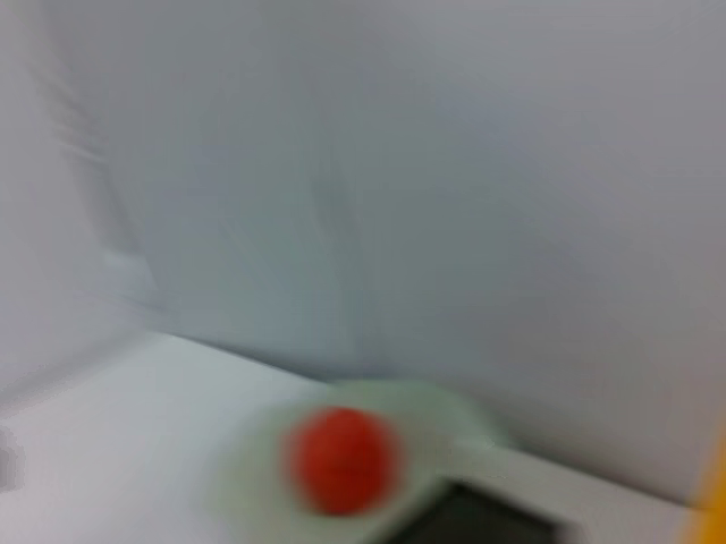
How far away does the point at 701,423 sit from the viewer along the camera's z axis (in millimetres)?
471

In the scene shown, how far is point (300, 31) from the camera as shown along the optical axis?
0.581 m

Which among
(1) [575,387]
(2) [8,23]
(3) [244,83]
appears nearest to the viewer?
(1) [575,387]

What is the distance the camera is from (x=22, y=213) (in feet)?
2.713

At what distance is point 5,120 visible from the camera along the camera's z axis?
0.802 m

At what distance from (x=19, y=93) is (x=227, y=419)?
453 millimetres

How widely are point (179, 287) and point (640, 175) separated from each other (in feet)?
2.205

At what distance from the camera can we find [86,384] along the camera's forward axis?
896 mm

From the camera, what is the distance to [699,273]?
0.428 metres

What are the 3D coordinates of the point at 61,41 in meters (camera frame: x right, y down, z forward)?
(-0.373, -0.281, 0.837)

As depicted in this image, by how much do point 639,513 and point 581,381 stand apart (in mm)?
100

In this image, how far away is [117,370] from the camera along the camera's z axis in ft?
3.021

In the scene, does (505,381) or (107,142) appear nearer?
(505,381)

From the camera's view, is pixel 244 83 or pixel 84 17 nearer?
pixel 244 83

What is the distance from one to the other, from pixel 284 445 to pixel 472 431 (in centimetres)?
15.6

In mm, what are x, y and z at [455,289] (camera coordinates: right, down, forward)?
(73, 14, 587)

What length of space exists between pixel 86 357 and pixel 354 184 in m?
0.489

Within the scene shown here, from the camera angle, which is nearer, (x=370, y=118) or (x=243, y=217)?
(x=370, y=118)

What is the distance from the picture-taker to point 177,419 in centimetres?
76.2

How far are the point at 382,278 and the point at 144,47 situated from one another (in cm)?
37.3

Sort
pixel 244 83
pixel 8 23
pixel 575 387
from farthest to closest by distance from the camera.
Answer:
pixel 8 23, pixel 244 83, pixel 575 387

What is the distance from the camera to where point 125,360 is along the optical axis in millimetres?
932

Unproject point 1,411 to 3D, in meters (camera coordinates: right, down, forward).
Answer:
(-0.447, 0.168, 0.840)
